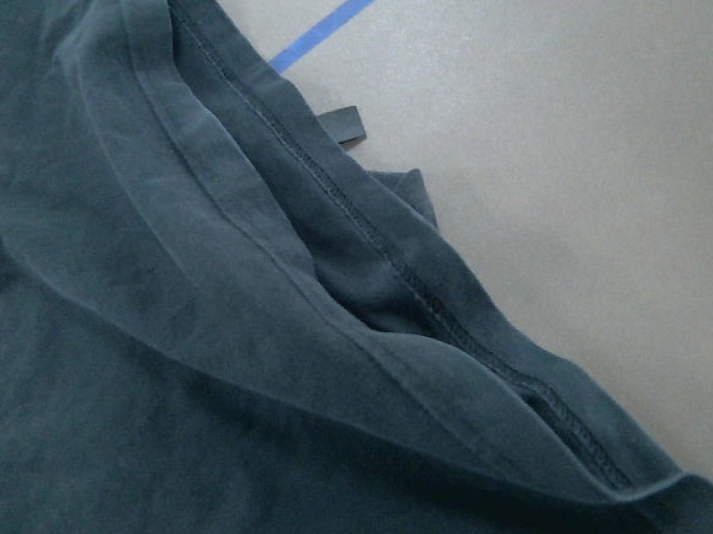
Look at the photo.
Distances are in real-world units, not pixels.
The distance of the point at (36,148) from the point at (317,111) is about 15 cm.
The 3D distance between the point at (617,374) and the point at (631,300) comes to 3 cm.
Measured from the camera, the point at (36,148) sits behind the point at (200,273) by 8 cm.
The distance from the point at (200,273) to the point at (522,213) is 13 cm.
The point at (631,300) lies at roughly 20 cm from the camera.
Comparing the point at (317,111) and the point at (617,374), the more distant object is the point at (317,111).
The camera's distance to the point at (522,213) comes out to 22 cm.
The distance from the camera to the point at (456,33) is 25 cm.
